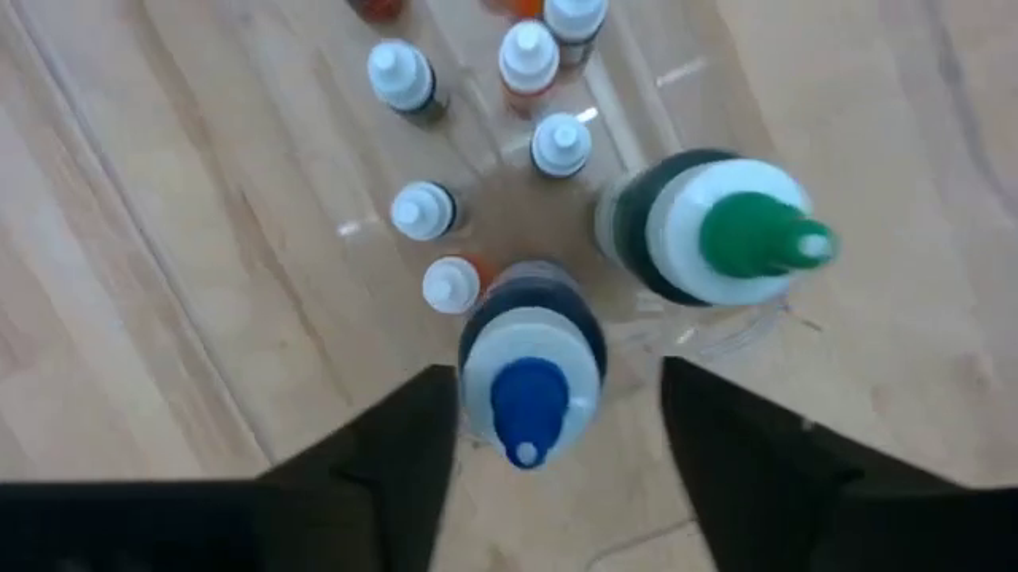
What is the longest measurement of the blue cap @ 528,388? Round it.
2 cm
would the blue cap @ 528,388 be more than 2.8 cm across
(A) Yes
(B) No
B
Of the round cap @ 528,54 and the blue cap @ 528,388, which has the smaller depth?
(A) the round cap
(B) the blue cap
B
